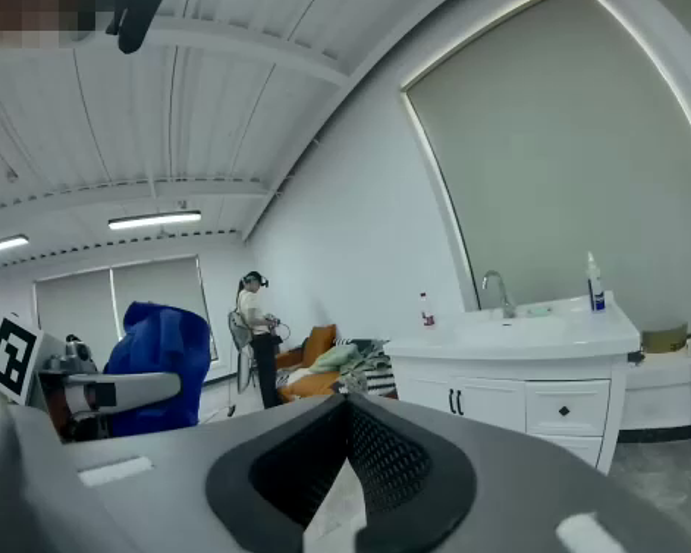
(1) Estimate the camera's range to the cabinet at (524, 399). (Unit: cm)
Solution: 59 cm
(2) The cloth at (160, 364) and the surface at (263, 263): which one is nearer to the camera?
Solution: the cloth at (160, 364)
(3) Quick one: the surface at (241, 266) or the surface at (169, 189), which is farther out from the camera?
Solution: the surface at (241, 266)
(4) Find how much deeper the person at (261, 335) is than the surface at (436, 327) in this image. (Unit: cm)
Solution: 101 cm
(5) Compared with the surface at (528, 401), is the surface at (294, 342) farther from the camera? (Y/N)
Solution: Y
